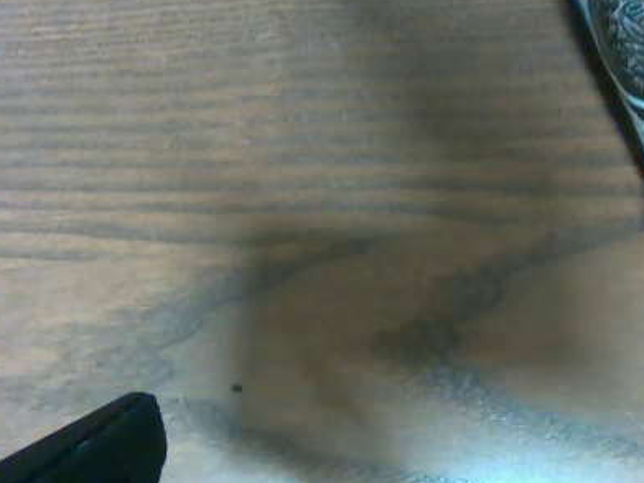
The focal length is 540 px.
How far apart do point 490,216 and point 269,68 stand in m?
0.086

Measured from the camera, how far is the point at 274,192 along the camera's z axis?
173 millimetres

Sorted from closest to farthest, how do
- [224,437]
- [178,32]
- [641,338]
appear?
[641,338]
[224,437]
[178,32]

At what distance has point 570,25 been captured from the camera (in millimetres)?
161

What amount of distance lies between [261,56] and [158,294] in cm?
8.3

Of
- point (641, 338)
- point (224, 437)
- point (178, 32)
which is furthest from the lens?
point (178, 32)

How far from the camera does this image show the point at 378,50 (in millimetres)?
173

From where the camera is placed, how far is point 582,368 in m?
0.148

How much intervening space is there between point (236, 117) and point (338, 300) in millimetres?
68

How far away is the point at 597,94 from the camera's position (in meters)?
0.157

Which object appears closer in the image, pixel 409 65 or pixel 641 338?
pixel 641 338

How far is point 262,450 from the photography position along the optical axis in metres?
0.163

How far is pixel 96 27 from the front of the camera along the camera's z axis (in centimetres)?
19.3

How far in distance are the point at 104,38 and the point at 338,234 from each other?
0.345 ft

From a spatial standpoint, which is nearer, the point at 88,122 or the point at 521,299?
the point at 521,299

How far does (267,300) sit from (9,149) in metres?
0.102

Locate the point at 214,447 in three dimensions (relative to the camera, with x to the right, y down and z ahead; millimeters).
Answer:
(-31, 61, 166)

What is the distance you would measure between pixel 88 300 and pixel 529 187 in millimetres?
142

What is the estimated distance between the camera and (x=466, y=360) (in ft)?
0.508

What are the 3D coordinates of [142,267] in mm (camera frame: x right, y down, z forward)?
(-55, 8, 178)

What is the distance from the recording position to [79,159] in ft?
0.615

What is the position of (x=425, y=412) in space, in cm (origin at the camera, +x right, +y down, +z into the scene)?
(3.1, 5.0, 15.5)

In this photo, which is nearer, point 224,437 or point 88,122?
point 224,437
